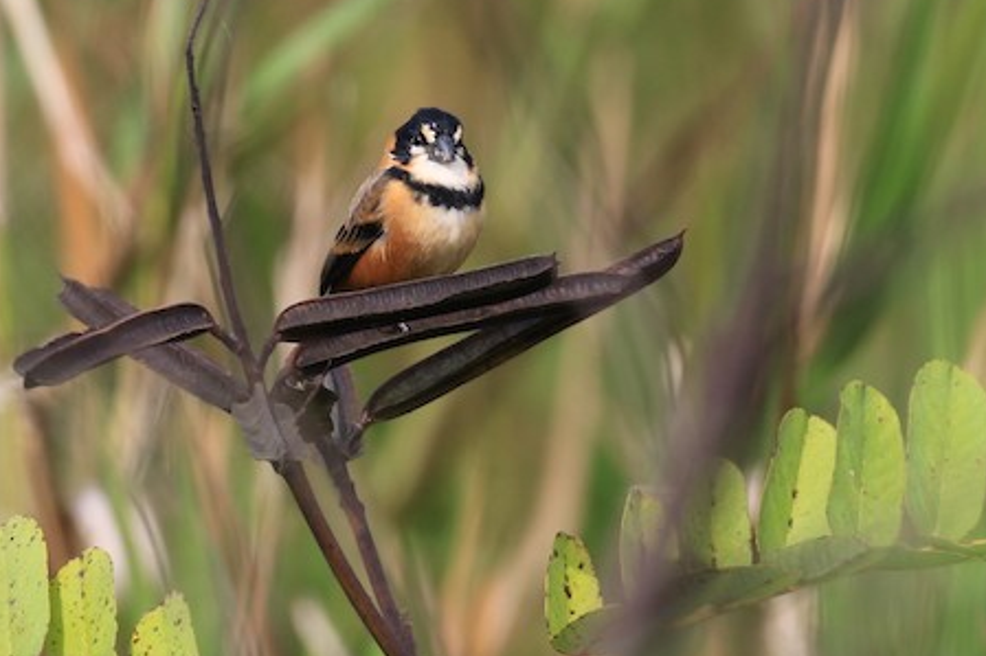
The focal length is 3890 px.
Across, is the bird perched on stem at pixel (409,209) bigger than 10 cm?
No.
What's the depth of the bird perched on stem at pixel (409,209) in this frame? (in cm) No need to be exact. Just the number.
137
